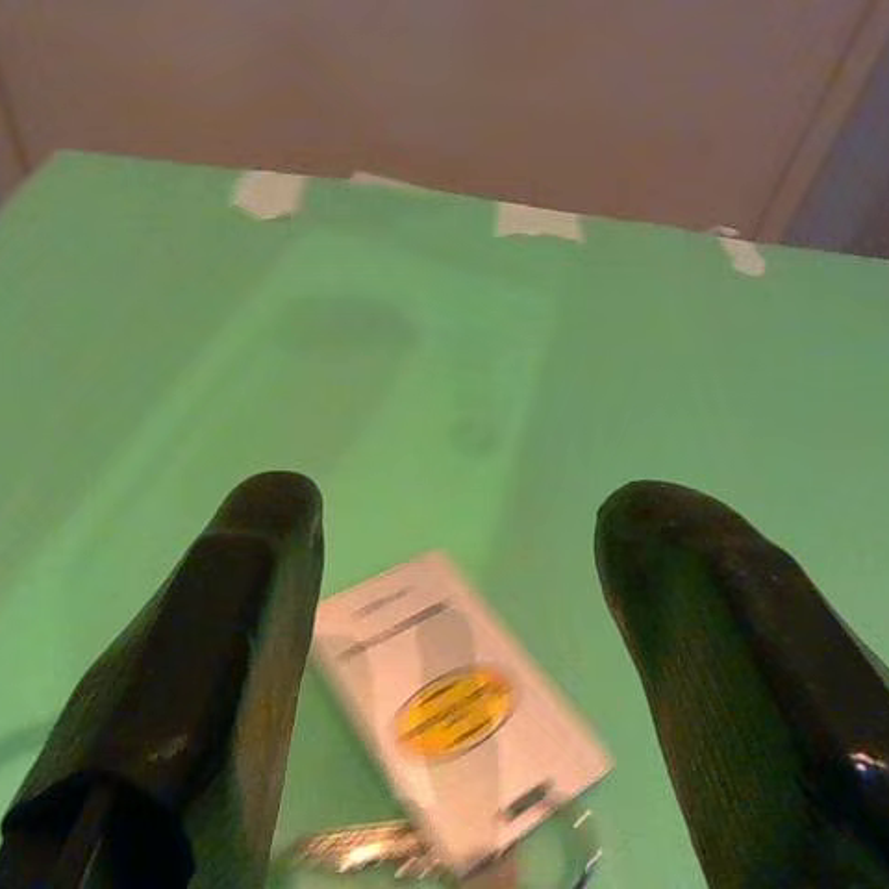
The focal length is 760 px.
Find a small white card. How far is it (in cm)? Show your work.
Position in the image: (480, 745)
Edge pixels: (360, 585), (537, 823)
Size in the image = √((537 - 360)² + (823 - 585)²) = 297 px
True size ≈ 8.3 cm
Depth = focal length × true size / size in the image = 760 × 8.3 / 297 = 21.2 cm
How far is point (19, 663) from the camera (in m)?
0.212
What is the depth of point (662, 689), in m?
0.085
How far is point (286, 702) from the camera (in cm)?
7.8
